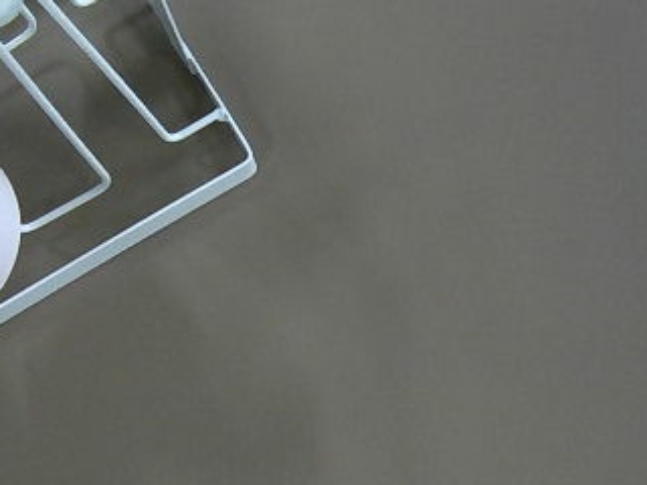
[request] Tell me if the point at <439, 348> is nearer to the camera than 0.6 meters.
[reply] yep
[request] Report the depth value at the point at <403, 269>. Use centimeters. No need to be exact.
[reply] Somewhere near 39 centimeters.
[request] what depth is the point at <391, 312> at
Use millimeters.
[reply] Approximately 387 millimeters.
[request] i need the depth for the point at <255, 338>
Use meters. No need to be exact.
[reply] The camera is 0.39 meters from the point at <255, 338>.
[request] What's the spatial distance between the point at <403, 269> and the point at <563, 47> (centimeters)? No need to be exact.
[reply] roughly 12 centimeters
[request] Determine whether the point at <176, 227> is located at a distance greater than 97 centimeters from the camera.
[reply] nope
